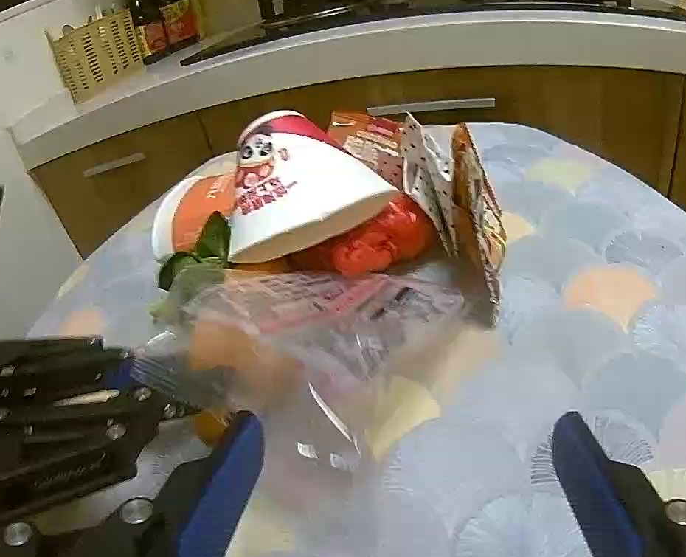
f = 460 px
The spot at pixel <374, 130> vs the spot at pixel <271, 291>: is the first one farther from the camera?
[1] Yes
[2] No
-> [1] Yes
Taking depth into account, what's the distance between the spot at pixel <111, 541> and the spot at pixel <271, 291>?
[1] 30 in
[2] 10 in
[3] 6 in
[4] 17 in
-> [3] 6 in
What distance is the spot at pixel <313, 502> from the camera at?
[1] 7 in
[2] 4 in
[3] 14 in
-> [1] 7 in
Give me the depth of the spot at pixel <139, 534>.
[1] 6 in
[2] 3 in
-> [2] 3 in
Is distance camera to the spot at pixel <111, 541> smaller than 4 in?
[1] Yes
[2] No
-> [1] Yes
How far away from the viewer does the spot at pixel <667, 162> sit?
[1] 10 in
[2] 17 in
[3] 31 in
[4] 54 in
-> [2] 17 in
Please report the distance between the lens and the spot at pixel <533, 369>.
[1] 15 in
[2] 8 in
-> [2] 8 in
